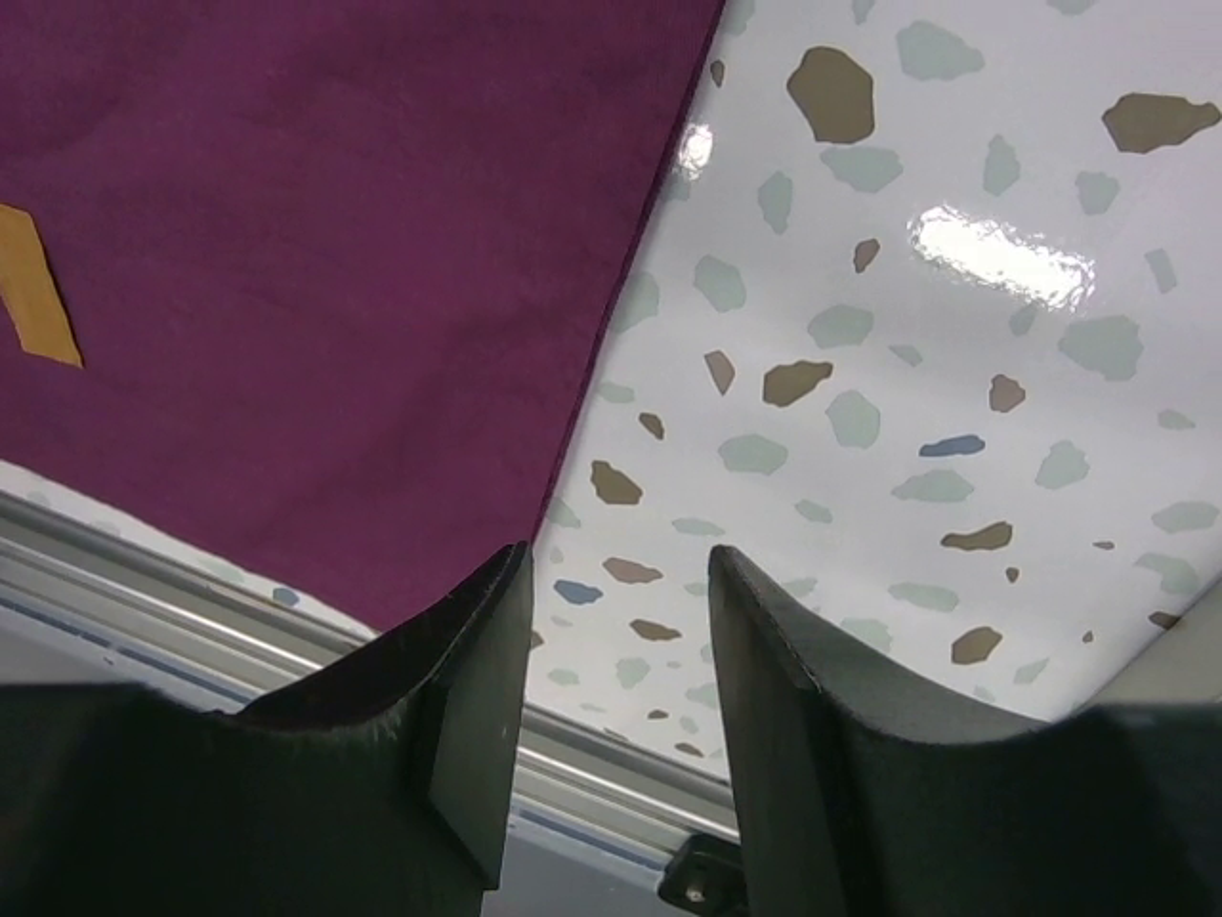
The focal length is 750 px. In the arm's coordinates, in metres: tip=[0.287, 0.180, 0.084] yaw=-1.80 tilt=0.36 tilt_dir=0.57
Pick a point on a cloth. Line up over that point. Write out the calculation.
Cloth: pixel (340, 228)
Going straight down, the gripper lands at: (692, 378)
Gap right in the image ~ -0.098 m
Gap up in the image ~ 0.036 m
Image right, in the arm's axes = (cos(yaw), sin(yaw)) = (cos(-1.80), sin(-1.80)) = (-0.227, -0.974)
Image up, in the arm's axes = (-sin(yaw), cos(yaw)) = (0.974, -0.227)
Move = gap right * image right + gap up * image up = -0.098 * (-0.227, -0.974) + 0.036 * (0.974, -0.227) = (0.057, 0.087) m
Target = tip + move = (0.287, 0.180) + (0.057, 0.087) = (0.344, 0.267) m
Length of the move = sqrt(0.057**2 + 0.087**2) = 0.104 m
Already lined up (within 0.02 m)? 0.104 >= 0.02, so no
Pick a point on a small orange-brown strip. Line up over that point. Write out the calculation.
Small orange-brown strip: pixel (27, 287)
Going straight down, the gripper lands at: (692, 378)
Gap right in the image ~ -0.227 m
Gap up in the image ~ 0.006 m
Image right, in the arm's axes = (cos(yaw), sin(yaw)) = (cos(-1.80), sin(-1.80)) = (-0.227, -0.974)
Image up, in the arm's axes = (-sin(yaw), cos(yaw)) = (0.974, -0.227)
Move = gap right * image right + gap up * image up = -0.227 * (-0.227, -0.974) + 0.006 * (0.974, -0.227) = (0.057, 0.220) m
Target = tip + move = (0.287, 0.180) + (0.057, 0.220) = (0.344, 0.400) m
Length of the move = sqrt(0.057**2 + 0.220**2) = 0.227 m
Already lined up (within 0.02 m)? 0.227 >= 0.02, so no
